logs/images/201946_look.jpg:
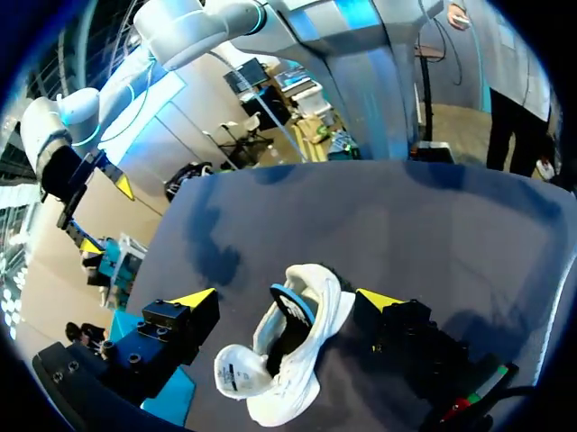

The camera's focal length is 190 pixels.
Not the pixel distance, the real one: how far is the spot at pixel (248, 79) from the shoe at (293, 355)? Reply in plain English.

roughly 257.8 cm

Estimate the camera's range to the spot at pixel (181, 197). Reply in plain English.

Somewhere near 80.6 cm.

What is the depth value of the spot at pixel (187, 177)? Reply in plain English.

That's 148.9 cm.

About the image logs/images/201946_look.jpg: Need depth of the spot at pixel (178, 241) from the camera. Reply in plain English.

Depth: 61.7 cm.

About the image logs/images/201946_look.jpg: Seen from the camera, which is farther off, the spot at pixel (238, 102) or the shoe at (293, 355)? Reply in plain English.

The spot at pixel (238, 102) is the more distant one.

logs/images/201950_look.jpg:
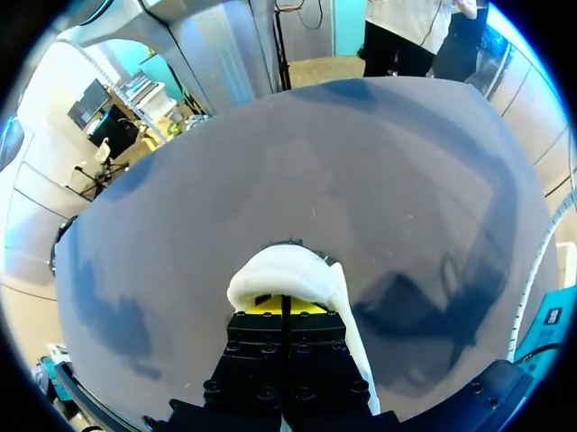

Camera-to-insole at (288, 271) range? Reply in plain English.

Depth: 7.9 cm.

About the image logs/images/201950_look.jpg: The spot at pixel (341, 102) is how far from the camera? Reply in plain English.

The camera is 26.0 cm from the spot at pixel (341, 102).

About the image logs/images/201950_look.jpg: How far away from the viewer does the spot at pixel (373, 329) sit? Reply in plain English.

I'd say 15.8 cm.

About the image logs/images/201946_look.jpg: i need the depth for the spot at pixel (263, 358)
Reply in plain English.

Close to 19.8 cm.

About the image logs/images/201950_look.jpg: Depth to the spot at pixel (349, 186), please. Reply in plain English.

The depth is 21.2 cm.

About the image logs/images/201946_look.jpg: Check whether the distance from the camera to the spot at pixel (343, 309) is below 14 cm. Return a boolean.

False

